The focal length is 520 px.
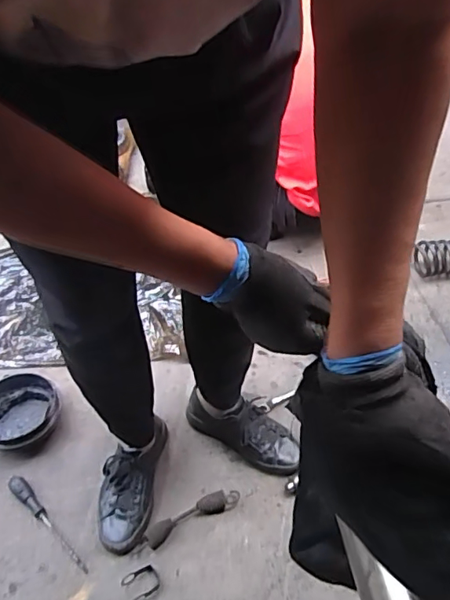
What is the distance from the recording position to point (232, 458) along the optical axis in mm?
1017

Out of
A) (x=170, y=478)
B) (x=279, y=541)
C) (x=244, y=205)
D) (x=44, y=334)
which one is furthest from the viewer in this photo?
(x=44, y=334)

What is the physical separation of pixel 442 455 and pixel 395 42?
0.828 ft

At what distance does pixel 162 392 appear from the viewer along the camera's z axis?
1.144 meters

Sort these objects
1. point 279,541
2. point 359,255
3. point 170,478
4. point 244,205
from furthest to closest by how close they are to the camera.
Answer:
point 170,478, point 279,541, point 244,205, point 359,255

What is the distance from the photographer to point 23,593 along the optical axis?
0.864m

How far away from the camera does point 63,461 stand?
41.07 inches

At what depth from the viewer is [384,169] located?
12.64 inches

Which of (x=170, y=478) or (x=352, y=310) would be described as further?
(x=170, y=478)

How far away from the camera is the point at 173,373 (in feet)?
3.854

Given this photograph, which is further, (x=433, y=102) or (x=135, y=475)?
(x=135, y=475)

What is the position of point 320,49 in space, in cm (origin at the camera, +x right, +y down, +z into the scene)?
(6.2, -16.0, 32.9)

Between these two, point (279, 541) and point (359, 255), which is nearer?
point (359, 255)

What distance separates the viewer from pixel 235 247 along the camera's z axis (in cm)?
41.3

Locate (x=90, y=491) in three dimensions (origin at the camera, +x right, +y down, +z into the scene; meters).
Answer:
(-0.246, 0.356, 0.976)

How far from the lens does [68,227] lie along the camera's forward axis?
0.354 metres

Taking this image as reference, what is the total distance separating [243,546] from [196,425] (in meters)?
0.252

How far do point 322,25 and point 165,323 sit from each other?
3.286ft

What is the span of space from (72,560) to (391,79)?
35.48 inches

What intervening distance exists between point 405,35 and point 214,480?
0.860 m

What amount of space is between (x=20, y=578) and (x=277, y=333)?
2.412 feet

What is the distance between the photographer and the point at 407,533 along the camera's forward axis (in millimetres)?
317

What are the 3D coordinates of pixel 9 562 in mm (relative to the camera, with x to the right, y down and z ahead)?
(-364, 446, 902)
